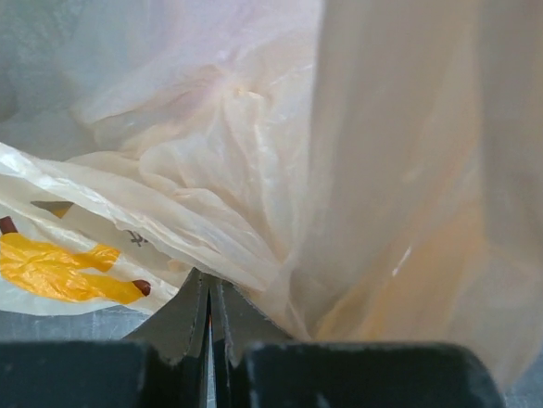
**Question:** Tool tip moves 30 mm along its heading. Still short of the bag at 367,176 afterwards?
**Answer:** Yes.

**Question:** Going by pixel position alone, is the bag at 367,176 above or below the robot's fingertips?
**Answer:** Above.

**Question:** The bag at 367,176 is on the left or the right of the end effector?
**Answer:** right

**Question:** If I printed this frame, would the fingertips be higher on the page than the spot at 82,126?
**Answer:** No.

